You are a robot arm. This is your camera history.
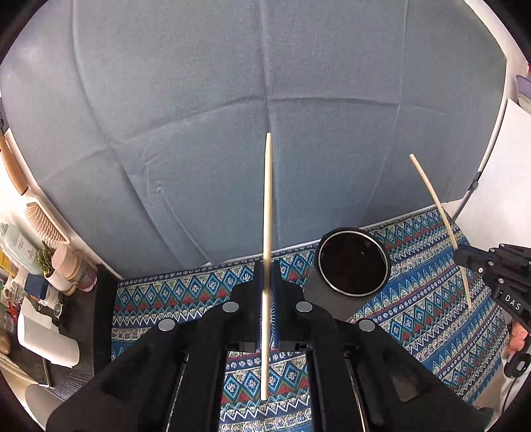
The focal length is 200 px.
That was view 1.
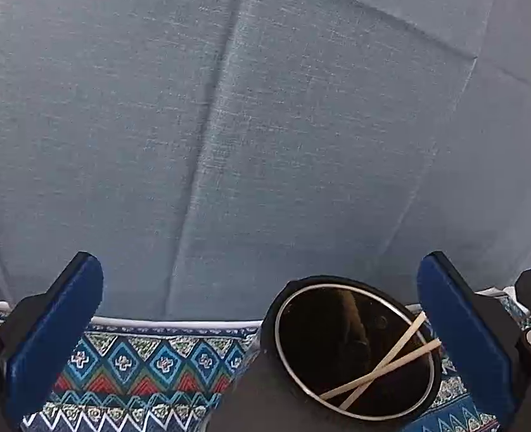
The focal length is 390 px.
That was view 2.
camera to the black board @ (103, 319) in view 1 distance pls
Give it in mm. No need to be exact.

289

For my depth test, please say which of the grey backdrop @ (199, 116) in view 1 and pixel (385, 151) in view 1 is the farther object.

pixel (385, 151) in view 1

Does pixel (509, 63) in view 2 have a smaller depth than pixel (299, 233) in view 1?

Yes.

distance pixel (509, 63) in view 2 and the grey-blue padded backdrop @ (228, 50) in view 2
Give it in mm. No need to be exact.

265

